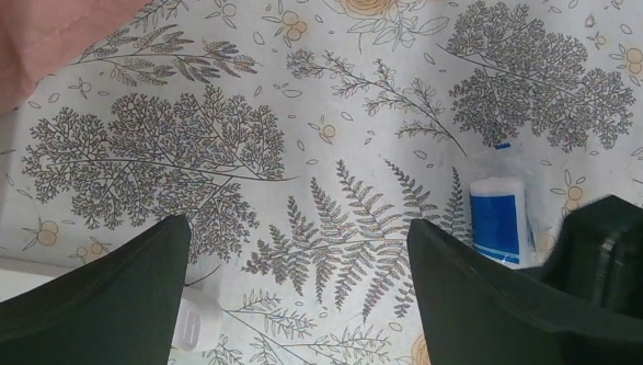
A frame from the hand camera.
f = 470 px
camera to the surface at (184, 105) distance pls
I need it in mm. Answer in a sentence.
From the viewpoint of this photo, the surface at (184, 105) is 279 mm away.

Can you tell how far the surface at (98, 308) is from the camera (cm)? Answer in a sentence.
Relative to the camera, the surface at (98, 308) sits at a depth of 8.4 cm.

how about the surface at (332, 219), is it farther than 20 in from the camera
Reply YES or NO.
NO

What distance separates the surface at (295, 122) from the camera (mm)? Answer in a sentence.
Looking through the camera, the surface at (295, 122) is about 286 mm away.

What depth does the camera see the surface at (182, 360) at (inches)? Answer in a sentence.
From where the picture was taken, the surface at (182, 360) is about 11.4 in away.

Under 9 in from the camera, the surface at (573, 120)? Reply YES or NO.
NO

